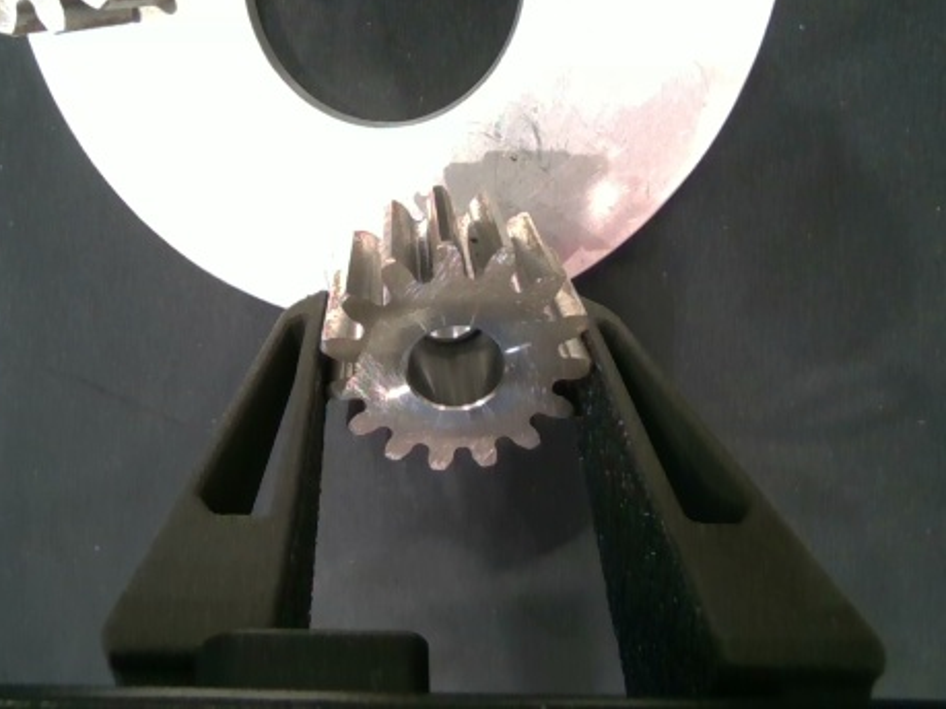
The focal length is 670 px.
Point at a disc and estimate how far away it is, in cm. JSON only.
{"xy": [254, 176], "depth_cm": 13.8}
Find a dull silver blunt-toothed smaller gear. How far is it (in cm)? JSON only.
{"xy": [456, 314], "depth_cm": 10.3}
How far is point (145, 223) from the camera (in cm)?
15.1
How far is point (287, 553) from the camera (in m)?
0.072
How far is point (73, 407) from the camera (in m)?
0.176
